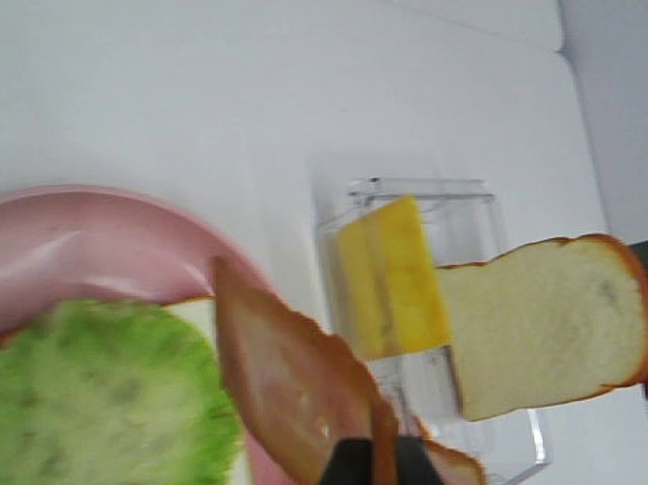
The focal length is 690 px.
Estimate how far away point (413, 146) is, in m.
0.501
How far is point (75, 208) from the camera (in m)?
0.286
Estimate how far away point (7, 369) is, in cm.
25.2
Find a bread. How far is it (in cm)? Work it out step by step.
Pixel: (551, 318)
Edge pixels: (535, 244), (566, 401)
Size in pixels = sqrt((566 - 535)^2 + (401 - 244)^2) = 160 px
Physical size ≈ 9.9 cm
Depth = focal length * physical size / size in pixels = 690 * 9.9 / 160 = 42.7 cm
